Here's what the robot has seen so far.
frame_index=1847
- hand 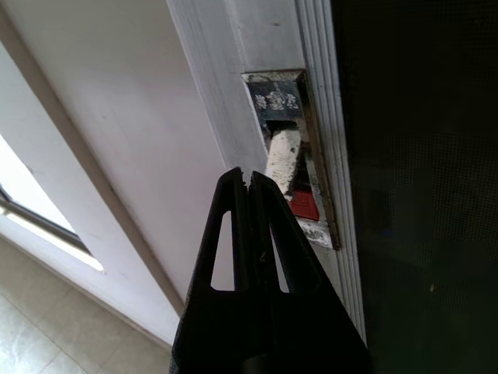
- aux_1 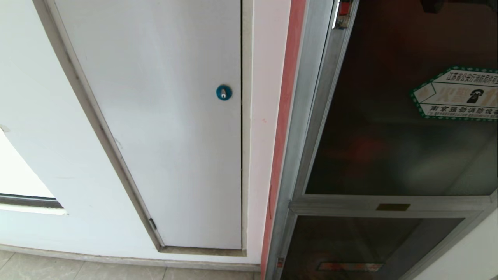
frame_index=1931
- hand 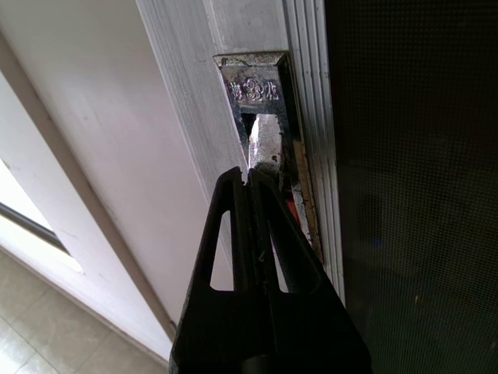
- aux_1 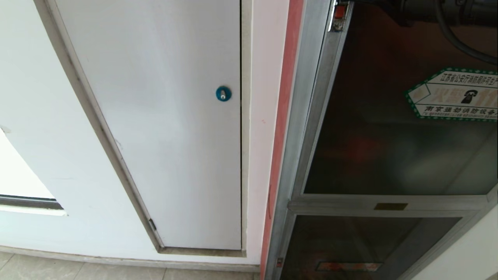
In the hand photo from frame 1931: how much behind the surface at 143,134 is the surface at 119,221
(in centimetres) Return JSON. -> {"answer_cm": 32.0}
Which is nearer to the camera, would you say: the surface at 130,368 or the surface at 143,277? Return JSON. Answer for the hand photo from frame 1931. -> {"answer": "surface at 143,277"}
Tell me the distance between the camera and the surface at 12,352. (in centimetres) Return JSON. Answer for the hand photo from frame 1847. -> {"answer_cm": 190.5}
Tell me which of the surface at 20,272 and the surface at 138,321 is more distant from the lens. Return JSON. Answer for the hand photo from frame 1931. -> {"answer": "surface at 20,272"}
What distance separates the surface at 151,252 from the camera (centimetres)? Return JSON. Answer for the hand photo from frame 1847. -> {"answer_cm": 107.3}
